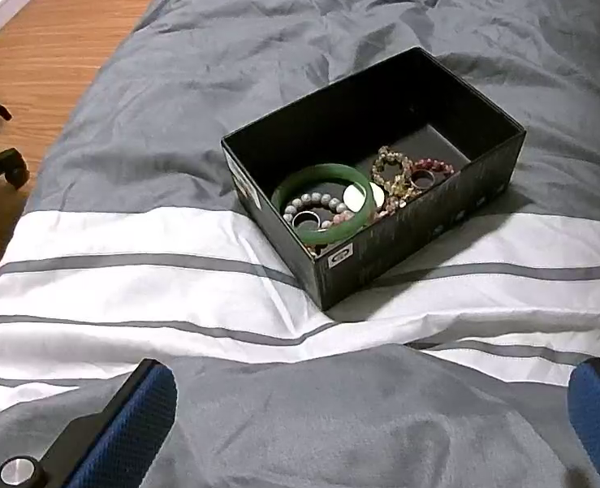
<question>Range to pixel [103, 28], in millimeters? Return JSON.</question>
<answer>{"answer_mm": 1581}</answer>
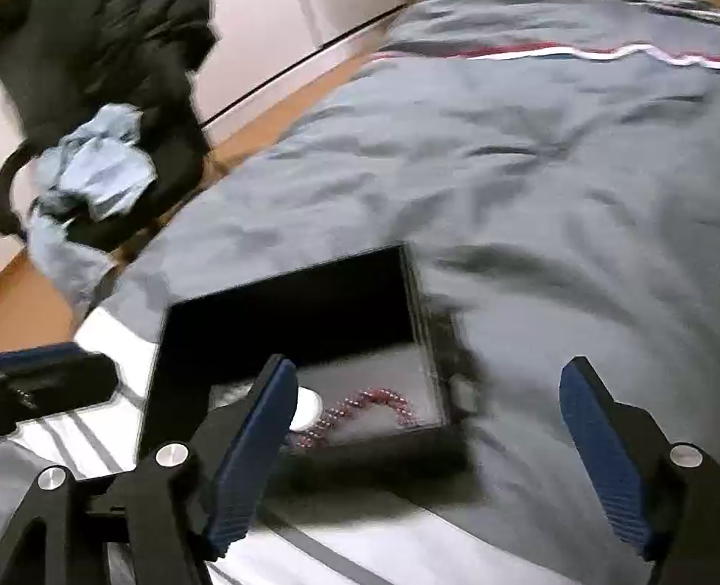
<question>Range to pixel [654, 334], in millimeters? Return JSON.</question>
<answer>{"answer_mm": 215}</answer>
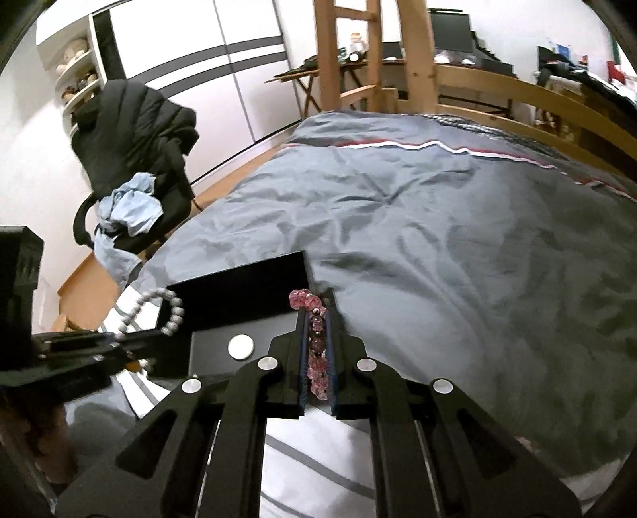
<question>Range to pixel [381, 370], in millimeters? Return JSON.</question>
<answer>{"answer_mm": 70}</answer>
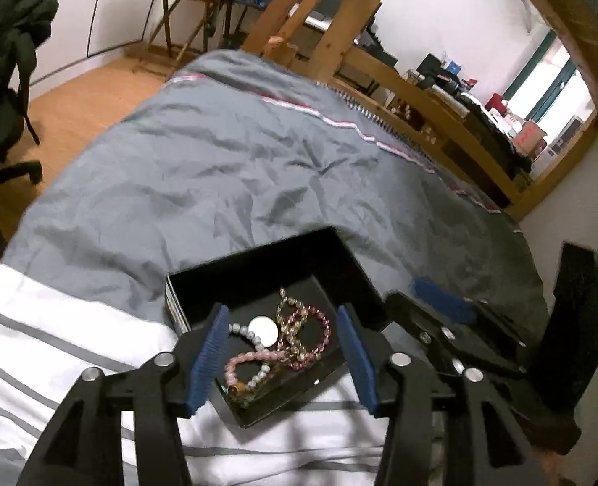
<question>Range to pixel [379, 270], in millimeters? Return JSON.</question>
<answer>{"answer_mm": 341}</answer>
